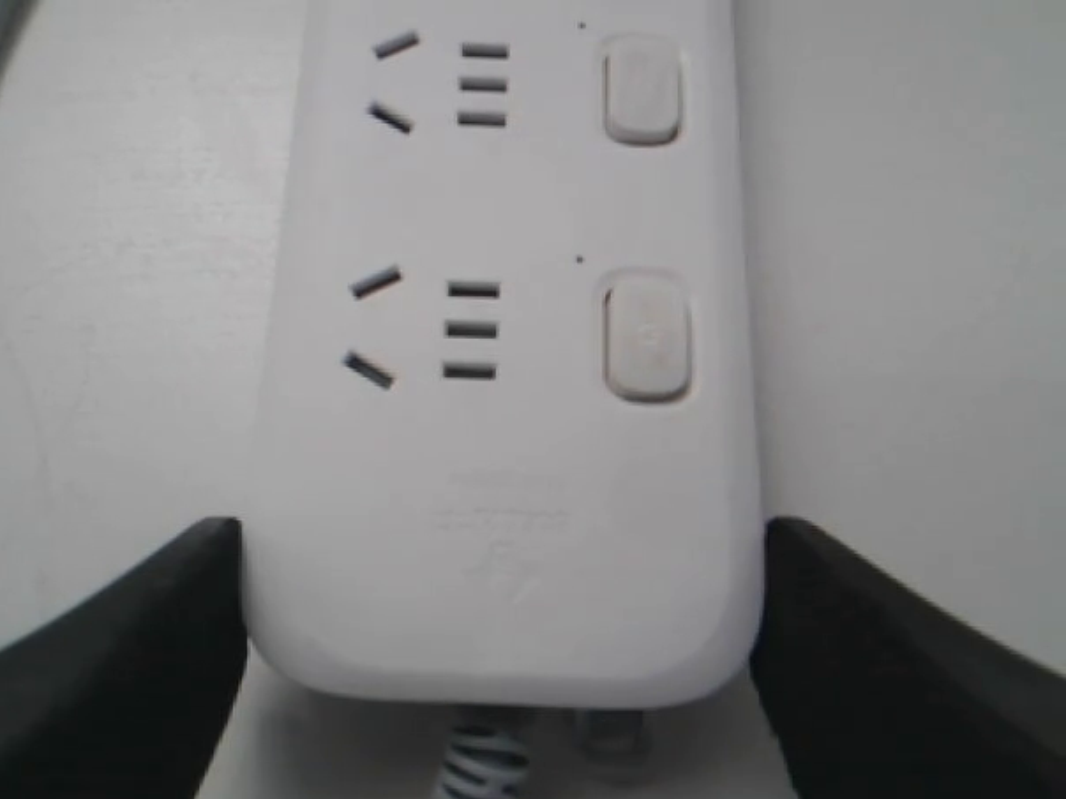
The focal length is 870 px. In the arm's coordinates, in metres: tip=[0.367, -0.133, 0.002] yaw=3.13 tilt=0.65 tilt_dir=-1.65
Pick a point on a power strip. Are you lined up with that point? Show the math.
Power strip: at (502, 441)
Going straight down, the gripper lands at: (510, 615)
Gap right in the image ≈ -0.001 m
Gap up in the image ≈ 0.022 m
Image right, in the arm's axes = (cos(yaw), sin(yaw)) = (cos(3.13), sin(3.13)) = (-1.000, 0.012)
Image up, in the arm's axes = (-sin(yaw), cos(yaw)) = (-0.012, -1.000)
Move = gap right × image right + gap up × image up = -0.001 × (-1.000, 0.012) + 0.022 × (-0.012, -1.000) = (0.001, -0.022) m
Target = tip + move = (0.367, -0.133) + (0.001, -0.022) = (0.368, -0.155) m
Length of the move = √(0.001² + (-0.022)²) = 0.022 m
Lined up (within 0.02 m)? 0.022 ≥ 0.02, so no
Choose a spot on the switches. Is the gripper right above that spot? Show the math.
Switches: at (645, 336)
Going straight down, the gripper lands at: (510, 615)
Gap right in the image ≈ 0.019 m
Gap up in the image ≈ 0.037 m
Image right, in the arm's axes = (cos(yaw), sin(yaw)) = (cos(3.13), sin(3.13)) = (-1.000, 0.012)
Image up, in the arm's axes = (-sin(yaw), cos(yaw)) = (-0.012, -1.000)
Move = gap right × image right + gap up × image up = 0.019 × (-1.000, 0.012) + 0.037 × (-0.012, -1.000) = (-0.019, -0.037) m
Target = tip + move = (0.367, -0.133) + (-0.019, -0.037) = (0.348, -0.170) m
Length of the move = √((-0.019)² + (-0.037)²) = 0.042 m
Lined up (within 0.02 m)? 0.042 ≥ 0.02, so no
